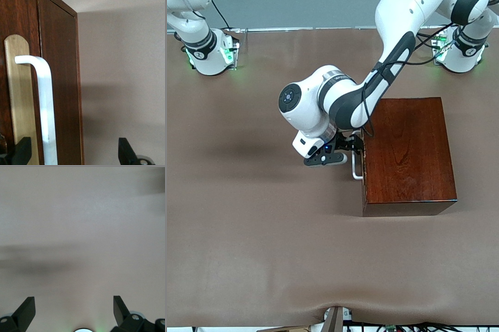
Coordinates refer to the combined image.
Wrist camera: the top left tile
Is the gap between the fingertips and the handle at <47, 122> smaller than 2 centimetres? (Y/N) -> N
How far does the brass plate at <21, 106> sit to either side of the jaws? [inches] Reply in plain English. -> The lateral move that lines the hand up with the brass plate at <21, 106> is 2 inches left.
